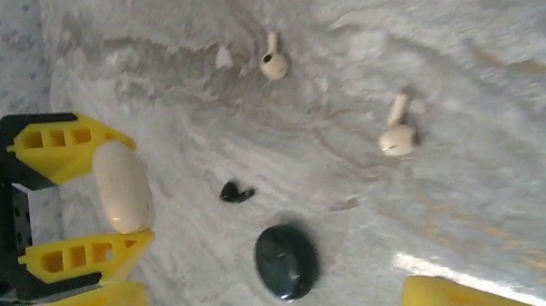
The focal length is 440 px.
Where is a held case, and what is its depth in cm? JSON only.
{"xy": [125, 186], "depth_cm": 22.8}
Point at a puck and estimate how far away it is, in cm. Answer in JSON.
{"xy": [288, 259], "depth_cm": 27.2}
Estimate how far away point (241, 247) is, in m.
0.344
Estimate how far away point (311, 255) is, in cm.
27.4
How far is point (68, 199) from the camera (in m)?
0.716
